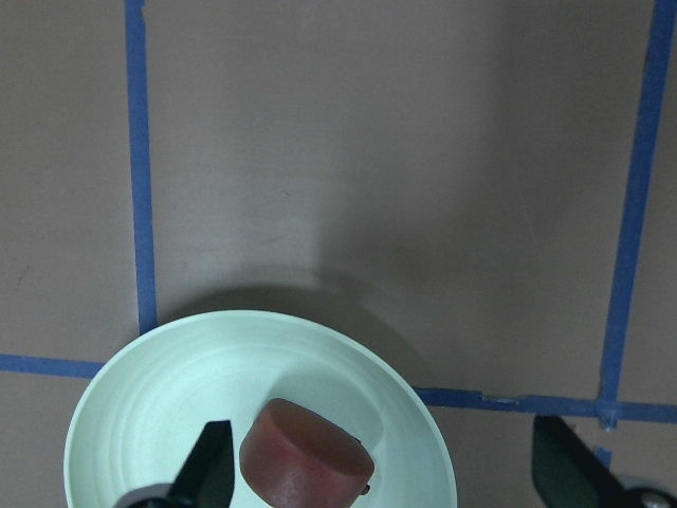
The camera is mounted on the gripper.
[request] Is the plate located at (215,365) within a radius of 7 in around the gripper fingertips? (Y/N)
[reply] Y.
